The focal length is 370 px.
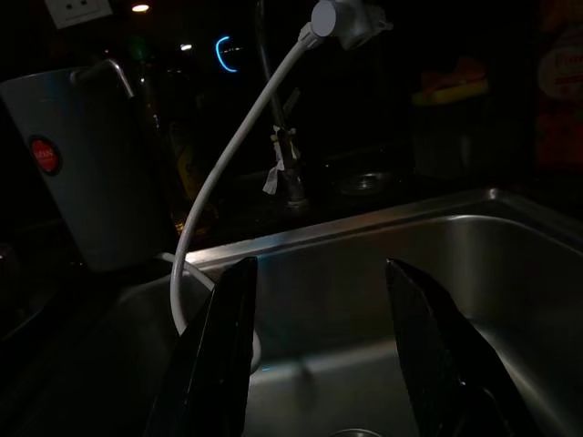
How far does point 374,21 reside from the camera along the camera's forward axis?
1.107 ft

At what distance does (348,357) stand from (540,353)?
22.5cm

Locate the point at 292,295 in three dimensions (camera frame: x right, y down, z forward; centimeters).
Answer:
(0.2, 10.8, 48.2)

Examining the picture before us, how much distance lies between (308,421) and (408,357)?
1.365ft

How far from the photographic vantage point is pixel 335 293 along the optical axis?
481 mm

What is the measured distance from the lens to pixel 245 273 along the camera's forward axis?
92 mm

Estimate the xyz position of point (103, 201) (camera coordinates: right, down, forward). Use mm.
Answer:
(-220, -13, 430)

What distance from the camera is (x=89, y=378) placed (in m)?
0.374

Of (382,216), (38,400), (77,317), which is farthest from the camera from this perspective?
(382,216)

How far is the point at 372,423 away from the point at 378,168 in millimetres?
335

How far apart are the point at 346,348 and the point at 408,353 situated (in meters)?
0.447

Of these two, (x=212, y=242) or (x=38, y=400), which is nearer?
(x=38, y=400)

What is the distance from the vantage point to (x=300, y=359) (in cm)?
51.1

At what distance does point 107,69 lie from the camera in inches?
13.58

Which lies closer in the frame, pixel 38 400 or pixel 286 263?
pixel 38 400

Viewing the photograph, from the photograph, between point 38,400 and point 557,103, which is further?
point 557,103

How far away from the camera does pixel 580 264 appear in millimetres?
328

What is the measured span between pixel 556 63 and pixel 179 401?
0.504m

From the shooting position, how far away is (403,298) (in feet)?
0.314

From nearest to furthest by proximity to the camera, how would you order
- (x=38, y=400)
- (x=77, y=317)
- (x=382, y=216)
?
(x=38, y=400) → (x=77, y=317) → (x=382, y=216)

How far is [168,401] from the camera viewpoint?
2.43 inches

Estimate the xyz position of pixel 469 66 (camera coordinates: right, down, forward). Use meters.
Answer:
(0.229, -0.189, 0.472)

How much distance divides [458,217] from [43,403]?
46.5 centimetres
